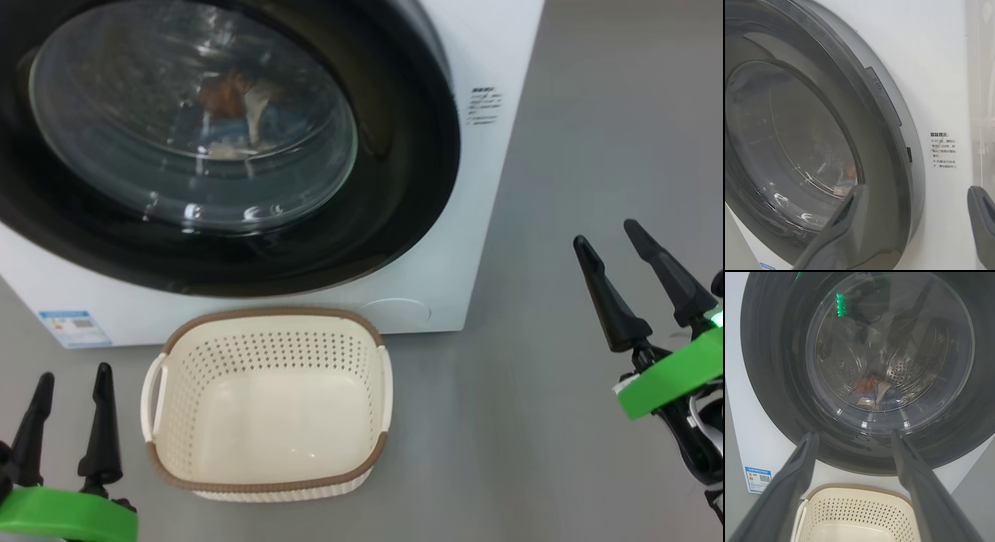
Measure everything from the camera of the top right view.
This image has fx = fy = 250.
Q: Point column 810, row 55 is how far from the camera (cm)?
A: 28.3 centimeters
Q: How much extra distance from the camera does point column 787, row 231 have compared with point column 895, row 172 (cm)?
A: 21.1 centimeters
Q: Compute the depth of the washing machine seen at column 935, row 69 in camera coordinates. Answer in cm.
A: 25.2 centimeters
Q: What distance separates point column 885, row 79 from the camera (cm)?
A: 27.9 centimeters
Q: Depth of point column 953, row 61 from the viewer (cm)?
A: 23.9 centimeters
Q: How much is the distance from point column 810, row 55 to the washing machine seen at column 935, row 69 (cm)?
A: 13.2 centimeters
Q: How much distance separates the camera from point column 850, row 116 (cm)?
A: 28.6 centimeters
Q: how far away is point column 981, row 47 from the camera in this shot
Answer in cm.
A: 26.1 centimeters
